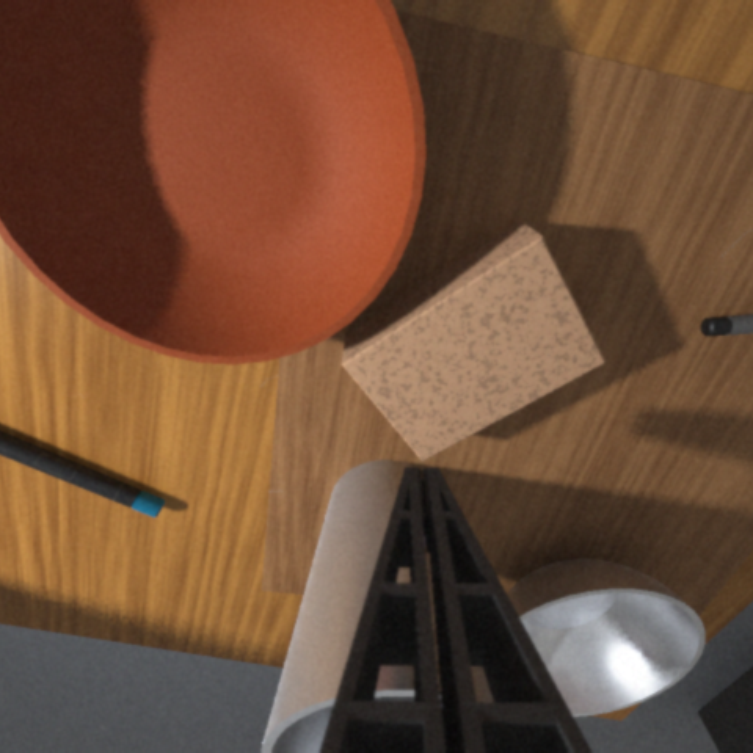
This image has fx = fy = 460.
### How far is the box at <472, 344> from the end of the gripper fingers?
5.2 centimeters

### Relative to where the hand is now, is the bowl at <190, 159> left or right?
left

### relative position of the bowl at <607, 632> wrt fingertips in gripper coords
12.2 centimeters right, then 16.6 centimeters down, then 6.5 centimeters forward

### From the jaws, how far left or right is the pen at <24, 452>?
17.6 centimeters left

